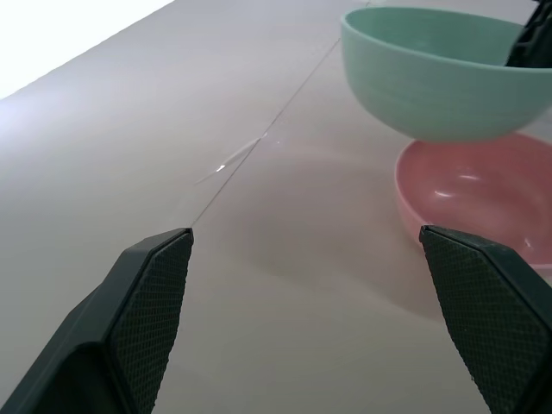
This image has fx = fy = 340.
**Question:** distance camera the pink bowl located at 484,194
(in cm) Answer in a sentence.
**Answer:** From the viewpoint of this photo, the pink bowl located at 484,194 is 27.8 cm away.

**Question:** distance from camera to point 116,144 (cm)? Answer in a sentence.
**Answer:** From where the picture was taken, point 116,144 is about 40.3 cm away.

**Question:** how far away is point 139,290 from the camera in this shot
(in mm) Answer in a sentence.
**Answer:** The camera sees point 139,290 at a depth of 65 mm.

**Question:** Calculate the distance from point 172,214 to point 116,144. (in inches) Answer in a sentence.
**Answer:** The actual distance between point 172,214 and point 116,144 is close to 6.0 in.

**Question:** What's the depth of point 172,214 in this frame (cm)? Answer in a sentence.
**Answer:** The estimated depth of point 172,214 from the camera is 31.4 cm.

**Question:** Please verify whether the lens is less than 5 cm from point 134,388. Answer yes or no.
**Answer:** No.

